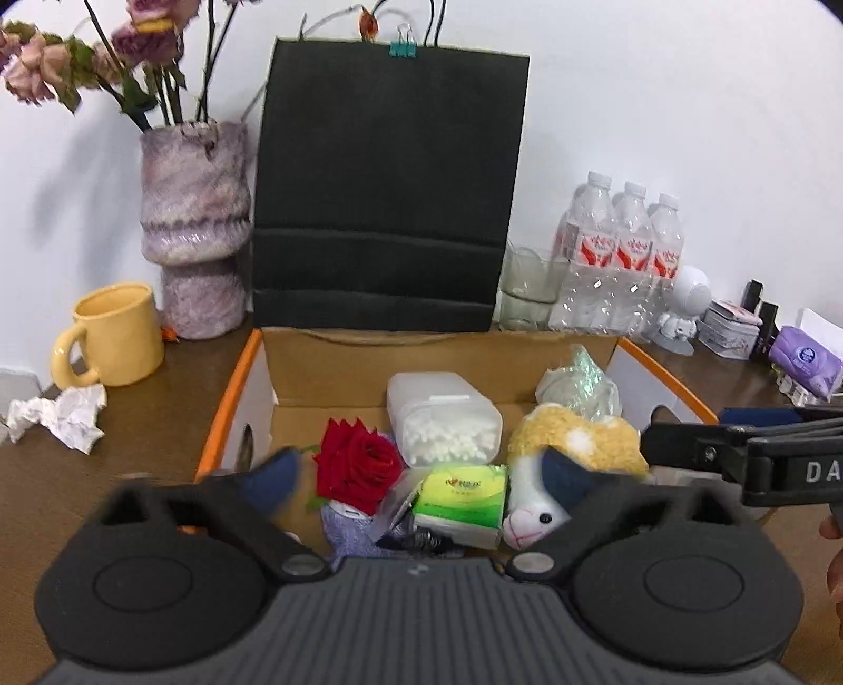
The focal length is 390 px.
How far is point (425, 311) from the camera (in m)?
0.41
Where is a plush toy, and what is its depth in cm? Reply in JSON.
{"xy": [607, 443], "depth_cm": 23.0}
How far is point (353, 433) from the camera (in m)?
0.21
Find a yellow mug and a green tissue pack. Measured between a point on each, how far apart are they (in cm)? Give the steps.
Yellow mug: at (115, 329), depth ≈ 28.2 cm
Green tissue pack: at (461, 502), depth ≈ 20.5 cm
Difference in the image plane ≈ 31.9 cm
Depth difference = 28.2 − 20.5 = 7.7 cm
Total distance = √(difference in the image plane² + depth difference²) = √(31.9² + 7.7²) = 32.8 cm
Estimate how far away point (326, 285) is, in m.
0.39
